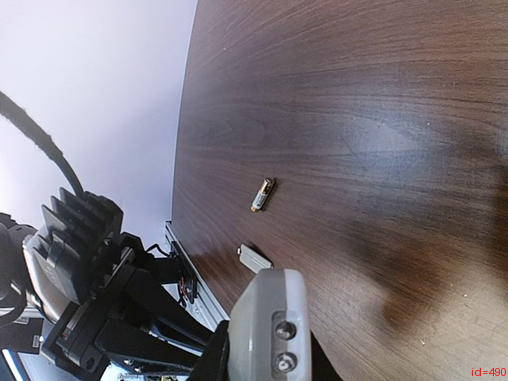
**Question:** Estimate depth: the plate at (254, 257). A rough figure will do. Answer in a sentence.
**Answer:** I'd say 0.30 meters.

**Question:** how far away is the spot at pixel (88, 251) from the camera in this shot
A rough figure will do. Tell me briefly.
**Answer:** About 0.08 meters.

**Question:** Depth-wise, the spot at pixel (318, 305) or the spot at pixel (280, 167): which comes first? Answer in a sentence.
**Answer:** I'd say the spot at pixel (318, 305).

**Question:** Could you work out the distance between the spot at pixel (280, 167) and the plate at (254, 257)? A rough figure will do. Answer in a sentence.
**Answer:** It's about 0.11 meters.

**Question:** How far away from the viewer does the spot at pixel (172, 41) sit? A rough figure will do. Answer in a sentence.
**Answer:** It's about 0.65 meters away.

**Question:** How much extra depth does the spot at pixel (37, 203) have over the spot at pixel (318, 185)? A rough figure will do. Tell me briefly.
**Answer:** 0.35 meters more distance.

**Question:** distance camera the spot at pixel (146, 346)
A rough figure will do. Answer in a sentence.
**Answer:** It's roughly 0.12 meters from the lens.

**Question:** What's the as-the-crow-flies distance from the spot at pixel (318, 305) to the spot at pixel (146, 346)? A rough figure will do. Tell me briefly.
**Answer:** 0.15 meters

